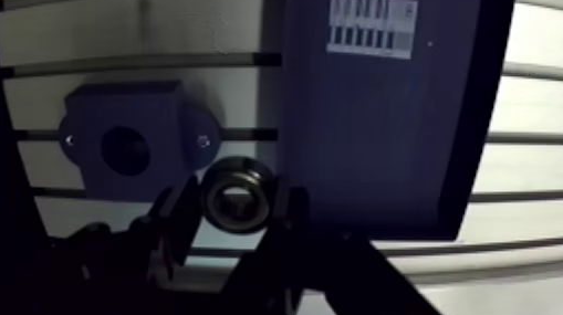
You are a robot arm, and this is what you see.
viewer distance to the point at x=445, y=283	12.7 inches
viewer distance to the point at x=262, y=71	10.0 inches
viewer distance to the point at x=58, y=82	10.3 inches
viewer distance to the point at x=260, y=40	9.6 inches
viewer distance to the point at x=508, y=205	11.5 inches
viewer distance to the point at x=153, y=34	9.6 inches
